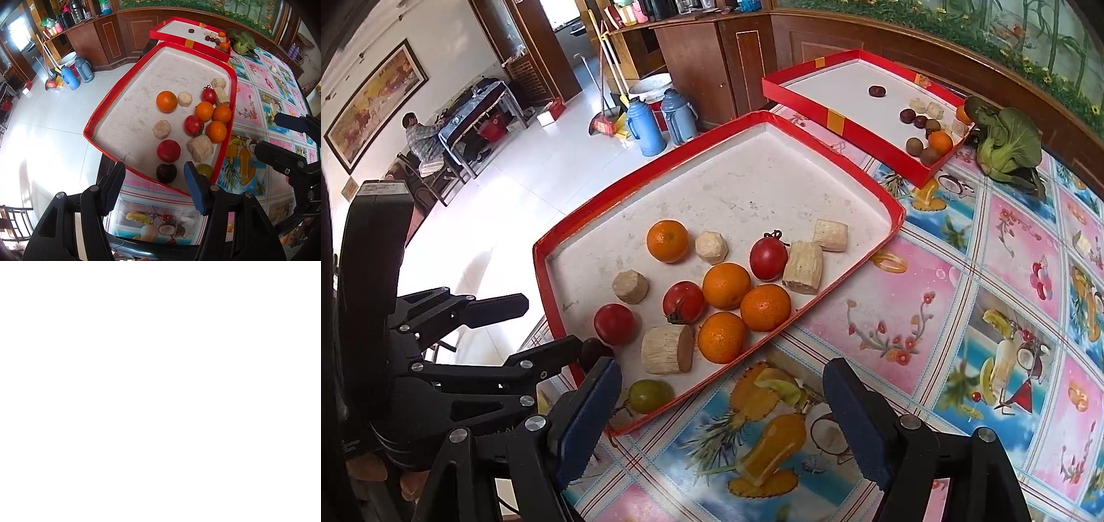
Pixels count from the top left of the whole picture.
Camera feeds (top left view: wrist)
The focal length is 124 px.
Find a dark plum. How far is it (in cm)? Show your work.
Position in the image: (166, 173)
Endpoints: (156, 173), (177, 173)
Size in pixels = 177 - 156 = 21 px
Physical size: about 2.8 cm
Depth = focal length * physical size / size in pixels = 124 * 2.8 / 21 = 16.5 cm
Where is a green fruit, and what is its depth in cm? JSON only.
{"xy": [205, 169], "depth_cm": 15.8}
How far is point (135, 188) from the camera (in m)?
0.166
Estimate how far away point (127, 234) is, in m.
0.140
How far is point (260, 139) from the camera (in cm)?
19.2
